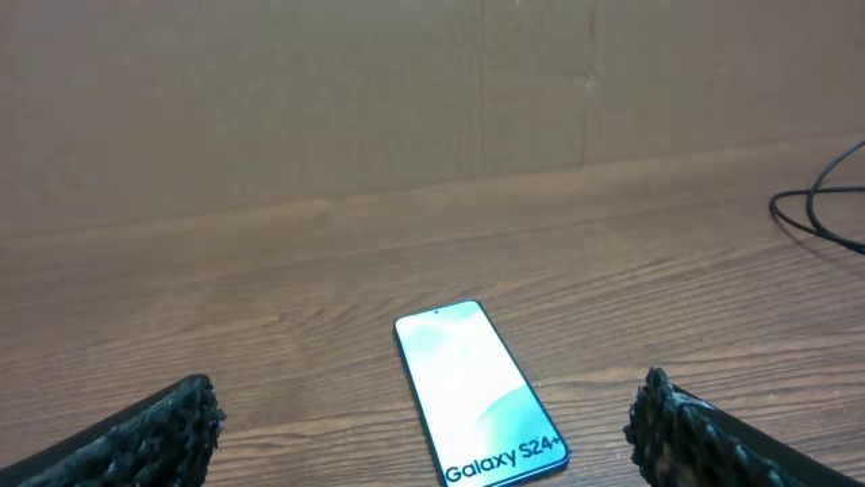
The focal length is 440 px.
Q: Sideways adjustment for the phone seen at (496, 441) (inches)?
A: 1.5 inches to the right
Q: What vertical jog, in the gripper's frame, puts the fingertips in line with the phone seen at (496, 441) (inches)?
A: 5.7 inches down
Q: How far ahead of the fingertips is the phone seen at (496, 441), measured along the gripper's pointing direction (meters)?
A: approximately 0.110 meters
